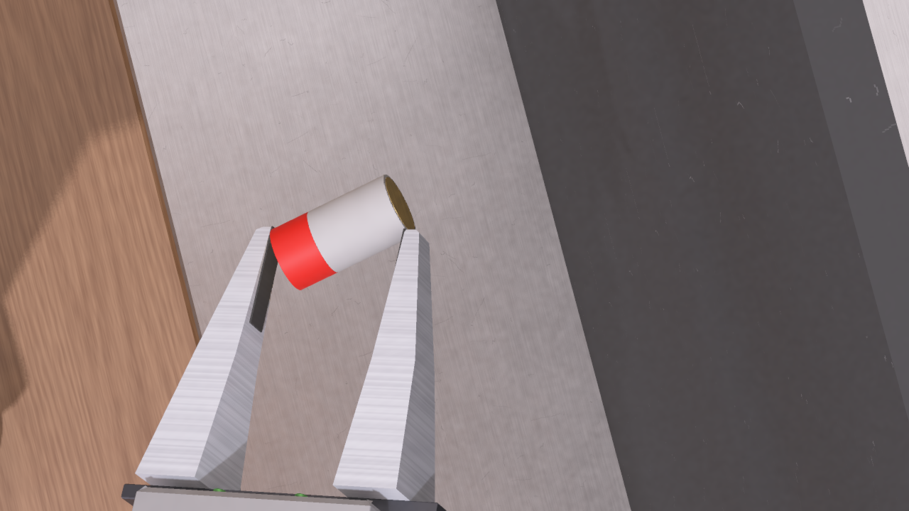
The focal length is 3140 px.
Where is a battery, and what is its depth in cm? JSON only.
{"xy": [341, 232], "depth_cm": 118.8}
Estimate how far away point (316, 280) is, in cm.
120.1
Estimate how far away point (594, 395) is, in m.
2.32
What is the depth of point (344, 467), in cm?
113.9
